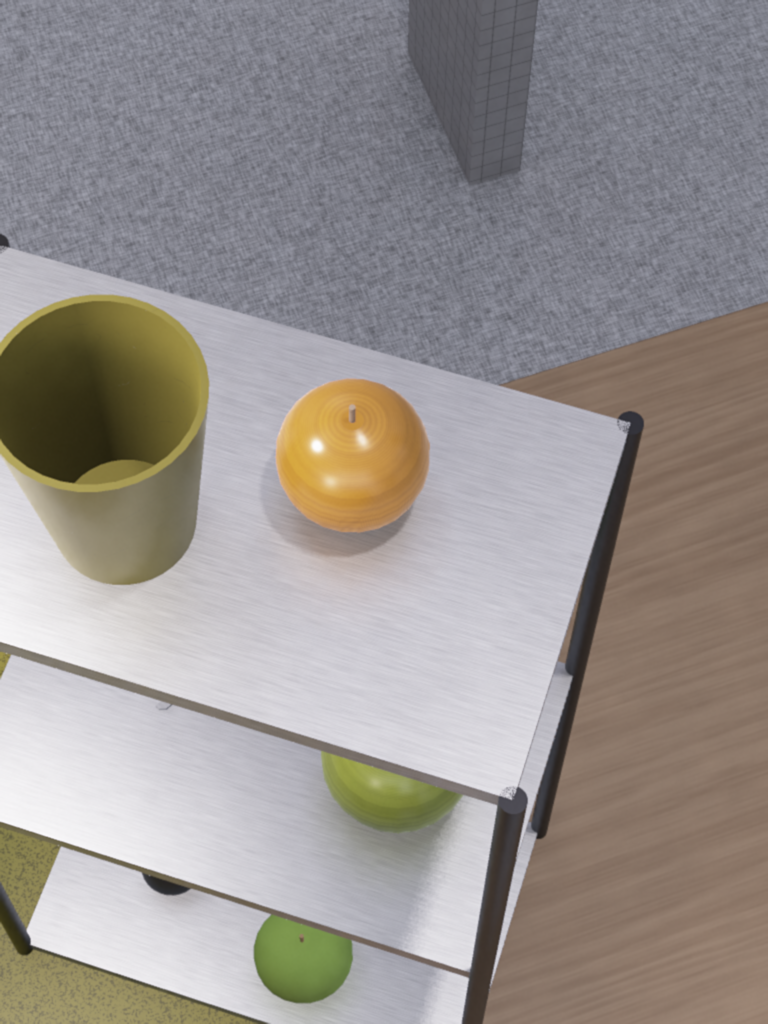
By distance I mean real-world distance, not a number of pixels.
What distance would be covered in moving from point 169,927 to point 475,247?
1508 mm

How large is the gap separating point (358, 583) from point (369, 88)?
2037 mm

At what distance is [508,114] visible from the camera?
2.607 m

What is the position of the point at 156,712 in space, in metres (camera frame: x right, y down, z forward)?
(-0.120, 0.105, 1.099)

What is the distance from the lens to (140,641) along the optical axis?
2.723 feet

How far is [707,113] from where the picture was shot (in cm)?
277.5

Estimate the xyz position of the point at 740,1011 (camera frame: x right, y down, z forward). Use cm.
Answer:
(22.3, 31.2, 130.6)

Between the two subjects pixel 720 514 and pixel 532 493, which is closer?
pixel 532 493

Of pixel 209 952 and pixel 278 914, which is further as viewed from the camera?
pixel 209 952

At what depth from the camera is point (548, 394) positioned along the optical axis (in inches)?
59.35

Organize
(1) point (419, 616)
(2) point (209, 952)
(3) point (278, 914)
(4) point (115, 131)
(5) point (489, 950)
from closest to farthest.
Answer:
(1) point (419, 616)
(5) point (489, 950)
(3) point (278, 914)
(2) point (209, 952)
(4) point (115, 131)

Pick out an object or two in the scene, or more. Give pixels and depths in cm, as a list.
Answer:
- cup (107, 425): 84.2 cm

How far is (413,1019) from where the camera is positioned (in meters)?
1.291

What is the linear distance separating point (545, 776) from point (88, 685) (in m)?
0.301

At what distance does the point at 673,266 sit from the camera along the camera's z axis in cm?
266.4

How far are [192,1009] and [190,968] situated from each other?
0.026 meters

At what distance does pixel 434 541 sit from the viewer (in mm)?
851

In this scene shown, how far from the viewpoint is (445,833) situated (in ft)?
3.510
